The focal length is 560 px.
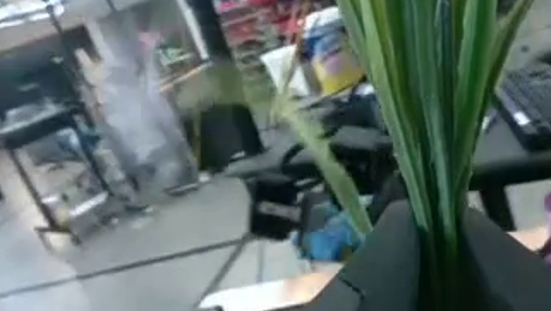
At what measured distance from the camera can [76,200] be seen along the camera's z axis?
3.971 meters

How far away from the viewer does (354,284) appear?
0.072 metres

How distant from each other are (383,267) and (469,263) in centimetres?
1.4

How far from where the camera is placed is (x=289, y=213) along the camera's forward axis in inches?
21.72

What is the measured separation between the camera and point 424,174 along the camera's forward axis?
0.095m

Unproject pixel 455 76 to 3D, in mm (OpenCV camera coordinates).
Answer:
(31, -14, 91)

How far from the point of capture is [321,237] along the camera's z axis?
0.538m

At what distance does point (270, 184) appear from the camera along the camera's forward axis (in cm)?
55.8

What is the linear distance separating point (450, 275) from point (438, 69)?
0.035 metres

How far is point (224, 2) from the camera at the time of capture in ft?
3.331

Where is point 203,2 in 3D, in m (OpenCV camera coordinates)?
(-0.121, -0.268, 1.003)

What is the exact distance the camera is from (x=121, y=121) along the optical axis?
153.31 inches

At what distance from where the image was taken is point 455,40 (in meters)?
0.090

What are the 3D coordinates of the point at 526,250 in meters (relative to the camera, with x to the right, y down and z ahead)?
(0.037, 0.014, 0.079)
